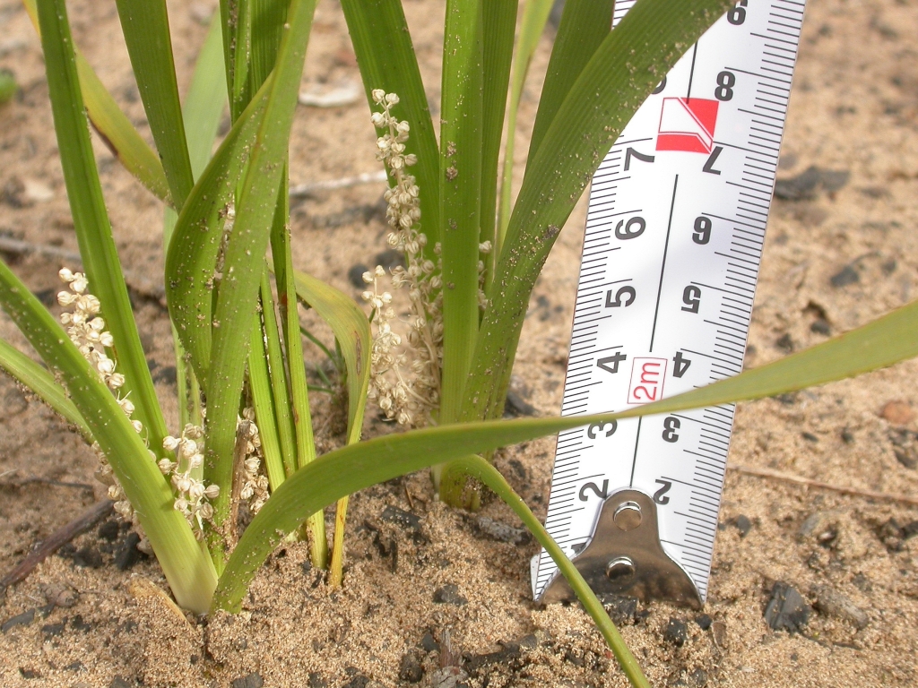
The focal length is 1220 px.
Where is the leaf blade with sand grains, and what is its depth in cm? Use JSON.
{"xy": [206, 237], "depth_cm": 15.7}
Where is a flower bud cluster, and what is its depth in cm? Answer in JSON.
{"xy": [418, 276], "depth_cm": 19.2}
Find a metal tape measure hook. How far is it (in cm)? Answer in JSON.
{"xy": [627, 557], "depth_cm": 19.3}
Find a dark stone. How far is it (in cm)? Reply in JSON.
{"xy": [502, 531], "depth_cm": 20.1}
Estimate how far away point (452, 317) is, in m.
0.186
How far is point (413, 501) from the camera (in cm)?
20.4
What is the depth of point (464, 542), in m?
0.198
